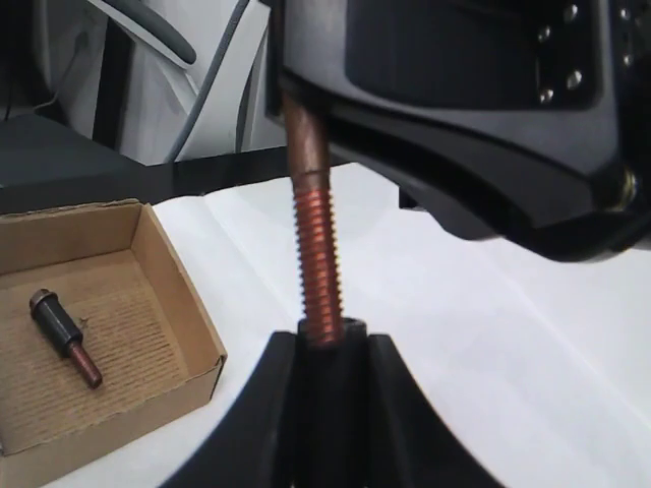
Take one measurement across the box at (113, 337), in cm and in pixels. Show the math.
True size: about 18.9 cm
Edges: (113, 202), (113, 450)
Size in the image = 450 - 202 = 248 px
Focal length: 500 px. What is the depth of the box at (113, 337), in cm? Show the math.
Distance from the camera = focal length * true size / size in the image = 500 * 18.9 / 248 = 38.1 cm
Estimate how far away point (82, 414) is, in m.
0.320
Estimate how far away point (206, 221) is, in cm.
51.2
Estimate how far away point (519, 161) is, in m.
0.109
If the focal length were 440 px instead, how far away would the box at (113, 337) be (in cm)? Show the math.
Distance from the camera = focal length * true size / size in the image = 440 * 18.9 / 248 = 33.5 cm
